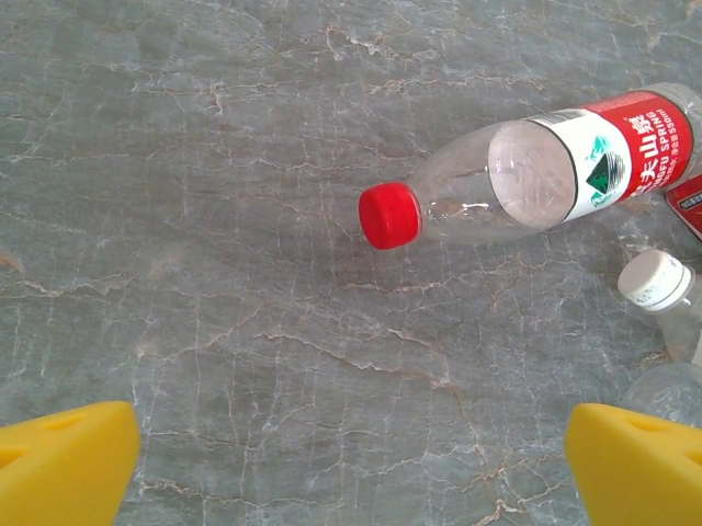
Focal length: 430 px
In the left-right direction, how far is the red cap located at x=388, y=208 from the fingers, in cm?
right 1.7
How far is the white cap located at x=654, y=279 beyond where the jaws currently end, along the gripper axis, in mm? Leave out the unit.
136
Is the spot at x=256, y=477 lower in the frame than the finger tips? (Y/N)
Y
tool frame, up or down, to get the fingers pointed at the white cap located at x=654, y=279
down
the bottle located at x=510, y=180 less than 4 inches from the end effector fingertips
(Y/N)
N
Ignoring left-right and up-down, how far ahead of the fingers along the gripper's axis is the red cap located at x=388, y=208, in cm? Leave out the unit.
12.3
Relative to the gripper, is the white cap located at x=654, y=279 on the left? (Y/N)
N
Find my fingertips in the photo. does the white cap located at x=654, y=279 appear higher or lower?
higher
